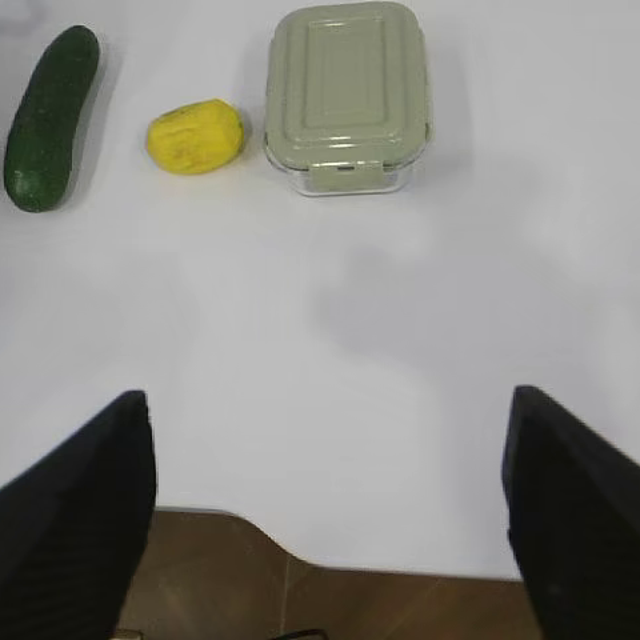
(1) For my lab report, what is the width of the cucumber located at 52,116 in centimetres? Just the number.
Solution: 5.4
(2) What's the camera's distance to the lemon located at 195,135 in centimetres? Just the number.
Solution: 44.9
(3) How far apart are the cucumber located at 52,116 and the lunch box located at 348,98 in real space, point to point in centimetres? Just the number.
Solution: 21.9
